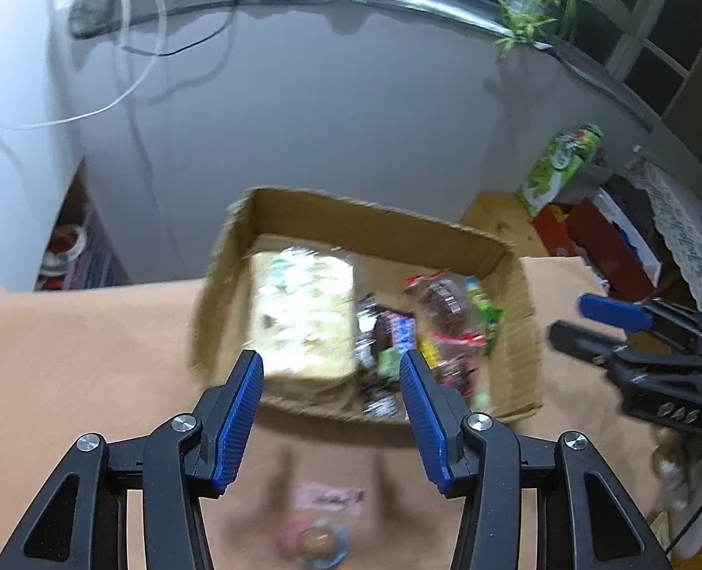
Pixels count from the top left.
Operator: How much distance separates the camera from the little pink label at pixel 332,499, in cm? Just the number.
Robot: 21.0
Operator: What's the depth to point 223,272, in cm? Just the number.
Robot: 24.0
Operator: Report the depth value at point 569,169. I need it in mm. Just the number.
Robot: 701
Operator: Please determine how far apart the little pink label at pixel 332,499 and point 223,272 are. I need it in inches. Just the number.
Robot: 7.4
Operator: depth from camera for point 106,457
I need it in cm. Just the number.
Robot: 5.9
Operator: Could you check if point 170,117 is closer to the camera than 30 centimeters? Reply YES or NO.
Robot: NO
